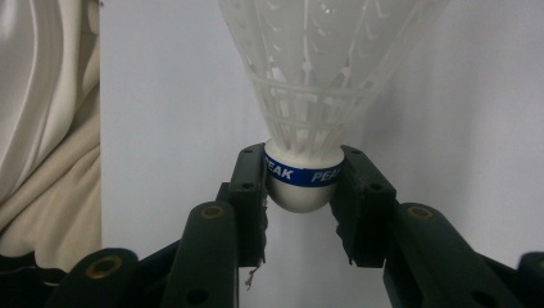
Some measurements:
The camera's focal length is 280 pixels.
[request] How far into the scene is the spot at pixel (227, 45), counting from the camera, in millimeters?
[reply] roughly 150mm
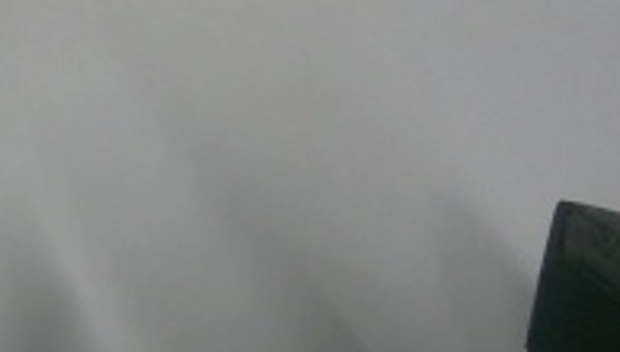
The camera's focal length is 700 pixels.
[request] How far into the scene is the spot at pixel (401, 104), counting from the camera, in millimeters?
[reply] roughly 162mm
